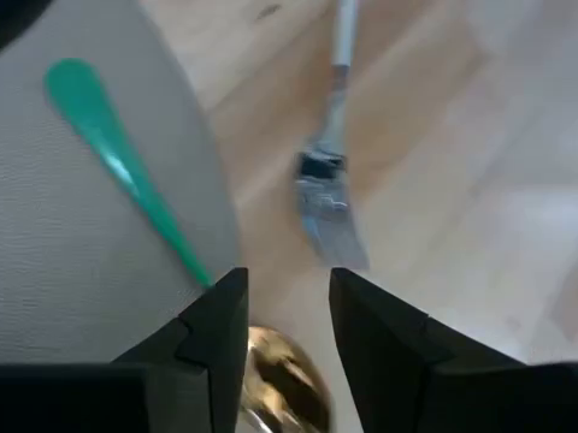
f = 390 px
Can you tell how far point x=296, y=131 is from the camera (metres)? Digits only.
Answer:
0.177
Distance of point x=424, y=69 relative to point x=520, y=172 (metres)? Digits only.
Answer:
0.090
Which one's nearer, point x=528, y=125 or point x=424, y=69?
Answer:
point x=424, y=69
